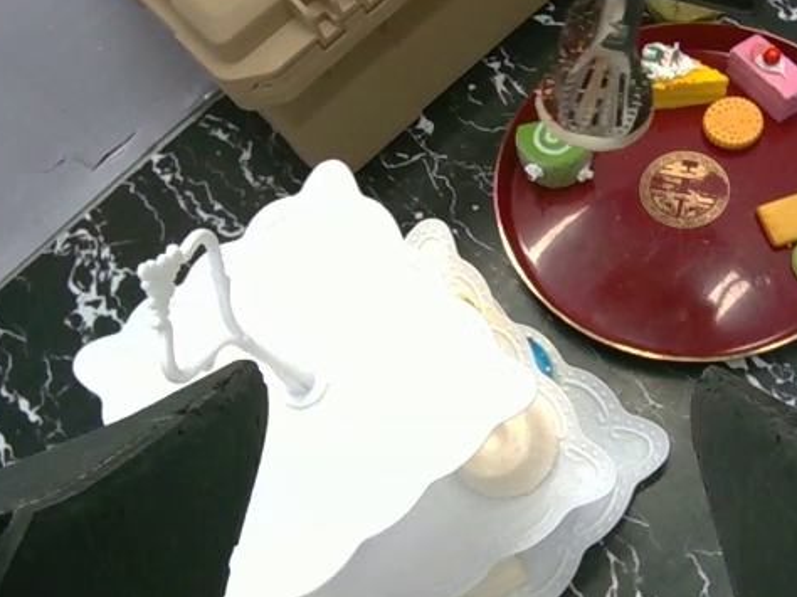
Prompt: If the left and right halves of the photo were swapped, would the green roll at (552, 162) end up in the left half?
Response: yes

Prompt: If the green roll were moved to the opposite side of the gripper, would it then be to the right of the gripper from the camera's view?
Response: no

